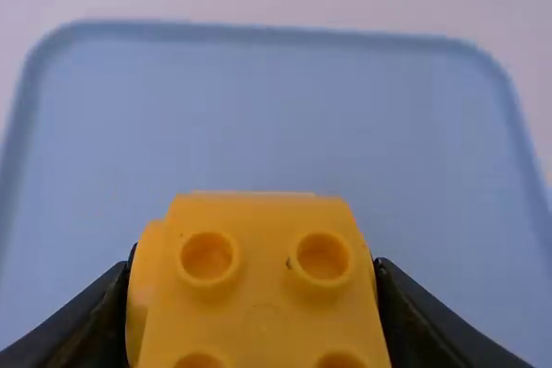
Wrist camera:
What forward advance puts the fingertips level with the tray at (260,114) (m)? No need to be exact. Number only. 0.12
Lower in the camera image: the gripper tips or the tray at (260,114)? the gripper tips
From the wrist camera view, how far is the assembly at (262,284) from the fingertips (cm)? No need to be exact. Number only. 3
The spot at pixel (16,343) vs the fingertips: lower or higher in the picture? lower
